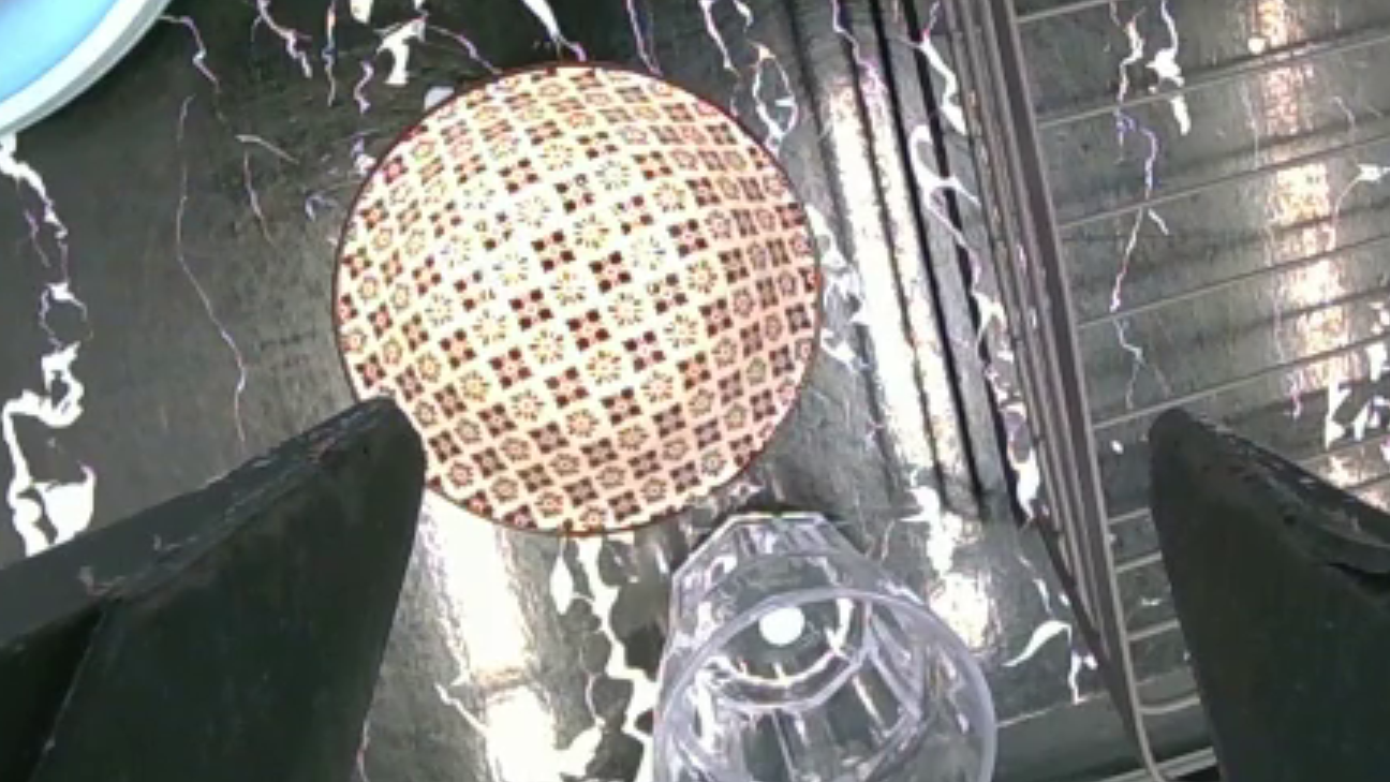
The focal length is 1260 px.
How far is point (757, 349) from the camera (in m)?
0.301
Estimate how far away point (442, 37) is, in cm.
34.8
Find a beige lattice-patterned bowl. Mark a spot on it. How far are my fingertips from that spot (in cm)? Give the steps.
Where the fingertips would meet: at (789, 422), depth ≈ 14.9 cm
Beige lattice-patterned bowl: at (577, 265), depth ≈ 27.9 cm
Ahead = object depth − fingertip depth = 27.9 − 14.9 = 13.0 cm
Right of the fingertips ≈ -4.9 cm
Down from the fingertips ≈ -1.8 cm
Straight-line distance = √(ahead² + right² + down²) = √(13.0² + (-4.9)² + (-1.8)²) = 14.0 cm
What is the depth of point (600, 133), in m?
0.284
